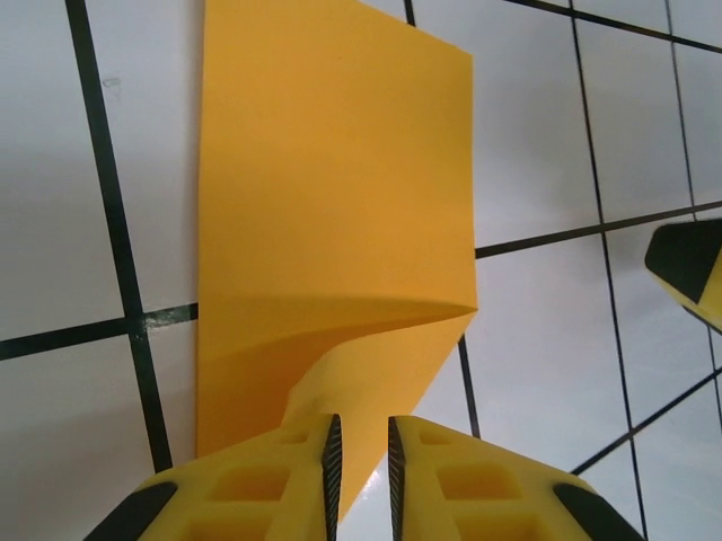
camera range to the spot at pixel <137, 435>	102 millimetres
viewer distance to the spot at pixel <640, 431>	217 millimetres
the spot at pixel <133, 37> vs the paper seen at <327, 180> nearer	the spot at pixel <133, 37>
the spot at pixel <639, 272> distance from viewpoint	223 millimetres
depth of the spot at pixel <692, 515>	241 millimetres
